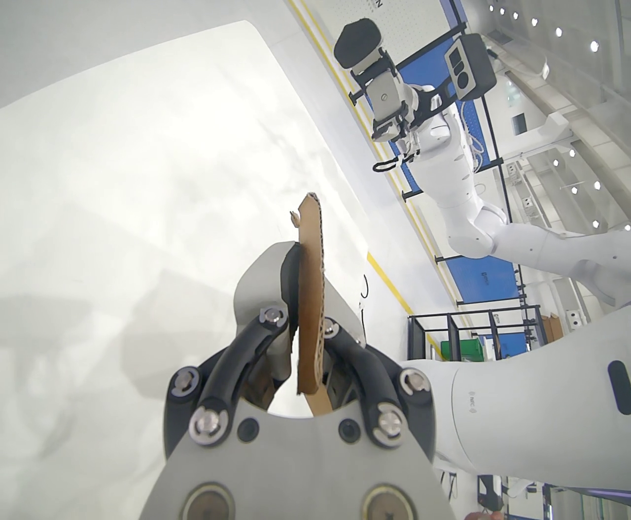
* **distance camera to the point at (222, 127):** 350mm
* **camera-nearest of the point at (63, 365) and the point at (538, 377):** the point at (63, 365)
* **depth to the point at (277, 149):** 445mm
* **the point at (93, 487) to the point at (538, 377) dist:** 605mm
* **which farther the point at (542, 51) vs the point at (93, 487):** the point at (542, 51)
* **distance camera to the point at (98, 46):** 765mm
